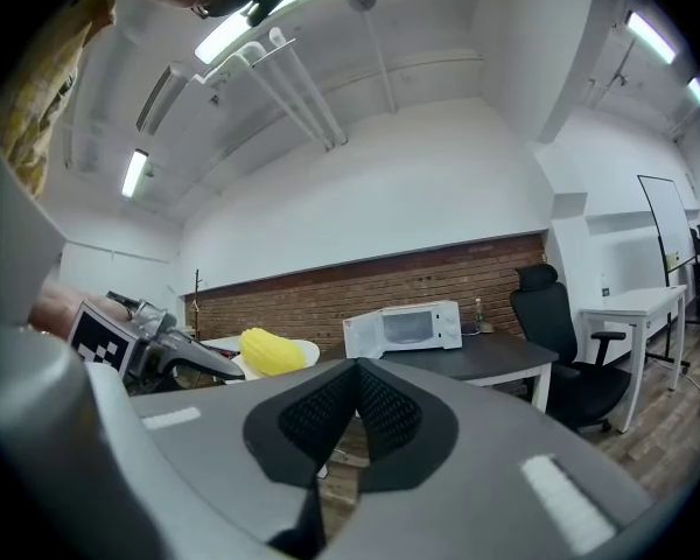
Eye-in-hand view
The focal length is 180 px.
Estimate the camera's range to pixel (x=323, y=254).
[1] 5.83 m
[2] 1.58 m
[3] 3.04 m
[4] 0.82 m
[2]
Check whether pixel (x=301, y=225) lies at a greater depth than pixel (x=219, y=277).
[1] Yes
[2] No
[2]
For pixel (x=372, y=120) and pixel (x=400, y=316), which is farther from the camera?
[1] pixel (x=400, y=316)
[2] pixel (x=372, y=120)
[2]
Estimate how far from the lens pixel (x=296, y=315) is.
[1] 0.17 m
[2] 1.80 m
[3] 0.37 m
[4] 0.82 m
[2]
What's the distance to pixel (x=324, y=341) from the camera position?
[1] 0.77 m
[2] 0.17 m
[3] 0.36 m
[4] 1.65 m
[4]
